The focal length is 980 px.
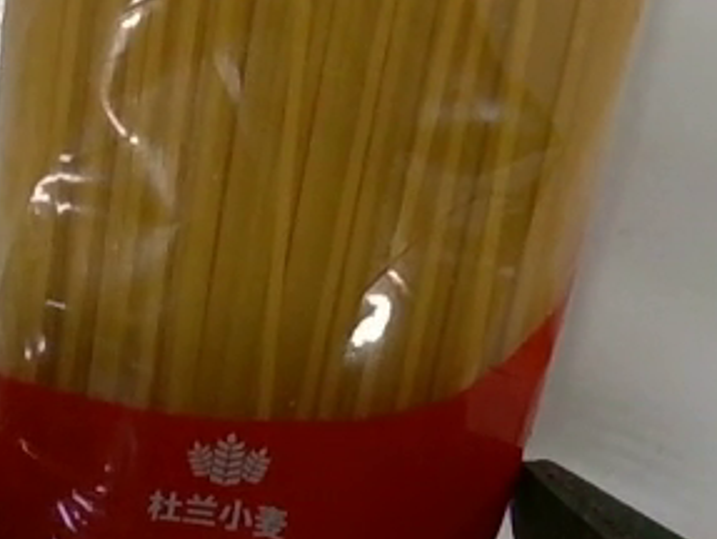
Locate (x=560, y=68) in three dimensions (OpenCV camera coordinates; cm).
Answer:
(2.5, -2.5, 12.6)

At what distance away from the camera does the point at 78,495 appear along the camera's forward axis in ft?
0.414

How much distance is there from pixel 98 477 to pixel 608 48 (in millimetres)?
86

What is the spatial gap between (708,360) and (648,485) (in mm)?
23

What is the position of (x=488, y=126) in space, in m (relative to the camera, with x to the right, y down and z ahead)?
(0.016, -0.017, 0.124)

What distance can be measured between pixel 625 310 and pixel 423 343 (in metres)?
0.045

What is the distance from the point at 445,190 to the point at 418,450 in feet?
0.111

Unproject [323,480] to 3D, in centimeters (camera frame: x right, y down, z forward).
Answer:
(-0.5, 2.8, 12.8)

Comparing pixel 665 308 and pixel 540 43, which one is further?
pixel 665 308

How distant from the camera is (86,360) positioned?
12.4 cm

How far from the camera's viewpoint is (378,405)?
12.7 centimetres

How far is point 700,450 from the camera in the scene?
0.163 m

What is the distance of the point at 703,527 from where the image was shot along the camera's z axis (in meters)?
0.165

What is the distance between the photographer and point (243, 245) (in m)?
0.122

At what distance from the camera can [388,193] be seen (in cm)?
12.4

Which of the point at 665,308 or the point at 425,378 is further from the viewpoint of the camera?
the point at 665,308

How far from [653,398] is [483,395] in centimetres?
4.3

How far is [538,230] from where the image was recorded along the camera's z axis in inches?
5.08

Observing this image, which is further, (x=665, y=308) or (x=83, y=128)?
(x=665, y=308)

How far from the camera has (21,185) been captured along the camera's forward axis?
0.406ft

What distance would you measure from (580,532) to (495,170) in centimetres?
4.5
